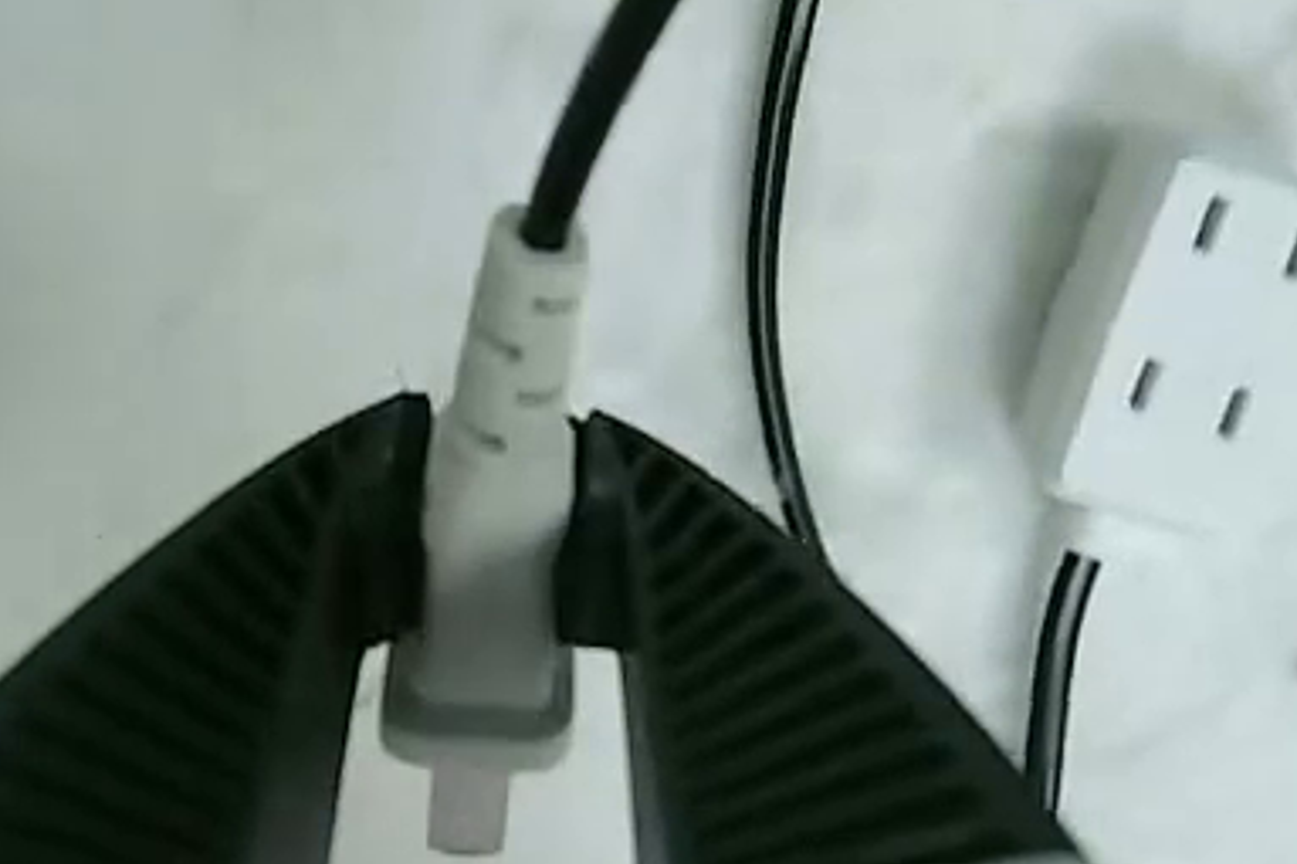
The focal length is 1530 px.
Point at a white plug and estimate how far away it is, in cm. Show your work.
Pixel: (1180, 367)
Endpoints: (1131, 523), (1237, 162)
Span in pixels = √((1237 − 1131)² + (523 − 162)²) = 376 px
Actual span ≈ 5.0 cm
Distance = focal length × actual span / span in pixels = 1530 × 5.0 / 376 = 20.3 cm
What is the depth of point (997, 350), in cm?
21.8
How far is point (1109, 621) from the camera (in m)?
0.219
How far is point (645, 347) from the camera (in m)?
0.219
